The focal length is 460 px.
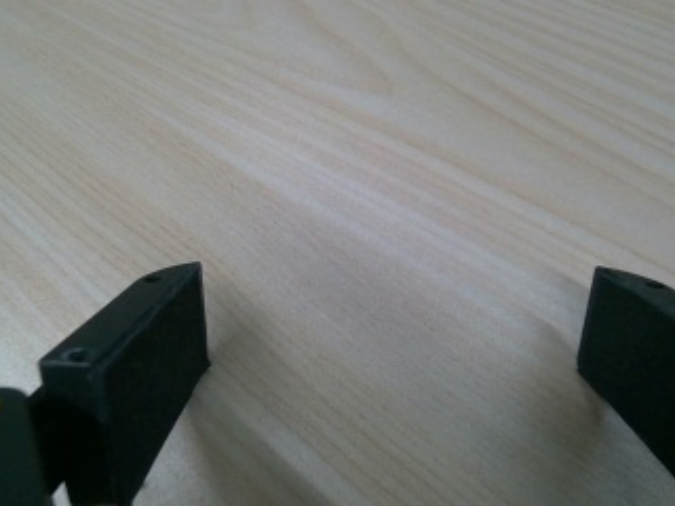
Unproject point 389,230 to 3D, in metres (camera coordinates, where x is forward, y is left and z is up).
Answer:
(0.116, -0.013, 0.006)

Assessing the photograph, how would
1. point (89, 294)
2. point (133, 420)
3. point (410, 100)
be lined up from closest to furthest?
point (133, 420) < point (89, 294) < point (410, 100)

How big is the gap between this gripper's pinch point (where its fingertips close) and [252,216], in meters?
0.037

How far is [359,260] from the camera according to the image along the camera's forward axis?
0.112 metres

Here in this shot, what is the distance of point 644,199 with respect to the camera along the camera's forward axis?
0.394 ft

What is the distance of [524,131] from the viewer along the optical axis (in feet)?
0.434

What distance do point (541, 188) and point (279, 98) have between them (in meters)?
0.080

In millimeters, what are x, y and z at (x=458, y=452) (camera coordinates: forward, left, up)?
(89, -24, -39)

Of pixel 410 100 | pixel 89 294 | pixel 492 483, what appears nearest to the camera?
pixel 492 483

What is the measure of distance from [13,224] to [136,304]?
0.241 feet

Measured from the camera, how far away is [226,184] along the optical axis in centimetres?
12.4

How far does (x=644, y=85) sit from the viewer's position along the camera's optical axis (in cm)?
14.2

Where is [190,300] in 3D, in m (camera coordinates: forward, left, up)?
(0.080, 0.025, -0.008)

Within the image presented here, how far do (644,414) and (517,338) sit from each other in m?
0.033

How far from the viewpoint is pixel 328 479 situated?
8.7cm

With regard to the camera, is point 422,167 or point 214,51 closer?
point 422,167

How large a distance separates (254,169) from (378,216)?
37mm

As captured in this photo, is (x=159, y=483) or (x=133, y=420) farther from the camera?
(x=159, y=483)

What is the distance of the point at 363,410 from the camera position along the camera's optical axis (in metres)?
0.094

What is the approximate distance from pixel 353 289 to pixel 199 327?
0.125 feet

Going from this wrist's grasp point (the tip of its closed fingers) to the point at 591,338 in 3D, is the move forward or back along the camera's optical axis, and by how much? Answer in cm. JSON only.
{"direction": "back", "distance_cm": 3.0}

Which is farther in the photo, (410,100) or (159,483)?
(410,100)

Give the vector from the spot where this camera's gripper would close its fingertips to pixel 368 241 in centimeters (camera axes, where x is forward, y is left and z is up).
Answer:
(0.2, 0.4, 0.9)

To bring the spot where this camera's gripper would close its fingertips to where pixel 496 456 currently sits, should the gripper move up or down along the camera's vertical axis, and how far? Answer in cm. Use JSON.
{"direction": "down", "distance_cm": 3.4}

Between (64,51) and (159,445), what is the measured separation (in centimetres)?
14.1

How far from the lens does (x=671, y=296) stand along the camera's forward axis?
72 mm

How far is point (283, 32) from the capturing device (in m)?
0.155
